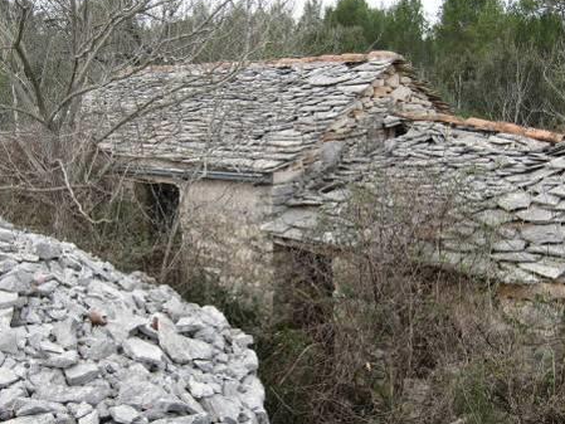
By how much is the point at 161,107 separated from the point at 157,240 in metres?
1.81

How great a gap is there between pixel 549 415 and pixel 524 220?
6.82ft

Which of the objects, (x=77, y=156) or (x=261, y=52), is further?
(x=261, y=52)

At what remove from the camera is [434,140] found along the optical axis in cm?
762

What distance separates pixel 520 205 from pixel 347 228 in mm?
1680

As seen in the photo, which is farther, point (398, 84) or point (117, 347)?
point (398, 84)

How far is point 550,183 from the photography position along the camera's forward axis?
616cm

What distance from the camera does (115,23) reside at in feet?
19.6

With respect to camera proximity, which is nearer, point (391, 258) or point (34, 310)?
point (34, 310)

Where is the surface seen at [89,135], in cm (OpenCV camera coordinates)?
(-234, -94, 697)

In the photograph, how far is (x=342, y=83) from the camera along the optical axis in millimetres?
8477

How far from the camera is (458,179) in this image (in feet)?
19.9

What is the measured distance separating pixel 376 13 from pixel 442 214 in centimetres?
1363

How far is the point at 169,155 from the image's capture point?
313 inches

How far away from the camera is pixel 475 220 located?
19.0 feet

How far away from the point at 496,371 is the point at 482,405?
270 millimetres

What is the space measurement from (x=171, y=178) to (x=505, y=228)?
4.46m

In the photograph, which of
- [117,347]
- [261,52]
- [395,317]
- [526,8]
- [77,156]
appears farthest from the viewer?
[526,8]

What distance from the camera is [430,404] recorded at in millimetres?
4536

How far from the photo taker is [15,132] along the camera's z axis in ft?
22.3

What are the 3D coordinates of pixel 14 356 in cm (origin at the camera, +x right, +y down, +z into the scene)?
(-143, 77, 299)

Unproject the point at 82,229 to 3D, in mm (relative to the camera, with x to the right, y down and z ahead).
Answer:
(-2493, 219, 7098)

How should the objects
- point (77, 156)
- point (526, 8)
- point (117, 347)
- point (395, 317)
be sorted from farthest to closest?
1. point (526, 8)
2. point (77, 156)
3. point (395, 317)
4. point (117, 347)
